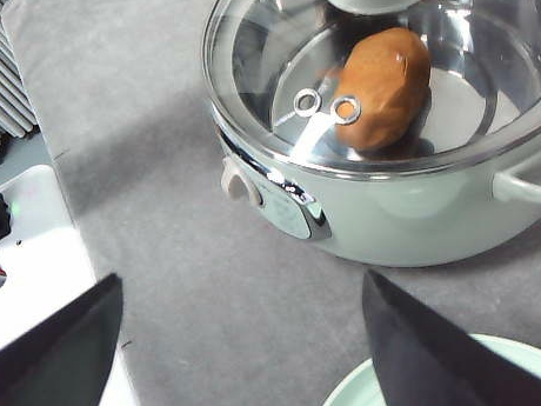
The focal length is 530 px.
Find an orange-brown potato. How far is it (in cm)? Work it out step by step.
Pixel: (386, 72)
Edges: (352, 146), (410, 32)
Apparent span = sqrt((410 - 352)**2 + (146 - 32)**2) = 128 px
True span ~ 8.7 cm
Distance = focal length * true span / apparent span = 530 * 8.7 / 128 = 36.0 cm
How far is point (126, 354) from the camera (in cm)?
40.5
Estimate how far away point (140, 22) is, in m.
0.617
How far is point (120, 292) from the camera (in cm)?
12.5
